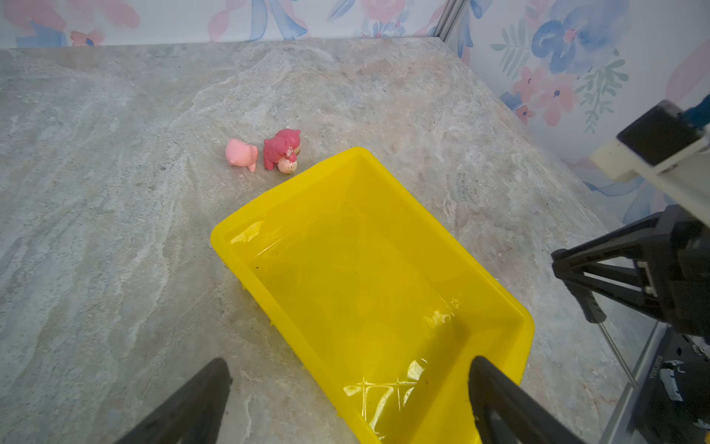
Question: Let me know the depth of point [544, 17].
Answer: ~540 millimetres

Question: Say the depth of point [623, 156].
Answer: ~187 millimetres

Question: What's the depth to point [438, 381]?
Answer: ~253 millimetres

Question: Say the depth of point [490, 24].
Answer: ~623 millimetres

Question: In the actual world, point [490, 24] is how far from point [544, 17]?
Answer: ~119 millimetres

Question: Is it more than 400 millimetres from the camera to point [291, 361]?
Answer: Nope

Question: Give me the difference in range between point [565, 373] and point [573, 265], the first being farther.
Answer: ~48 millimetres

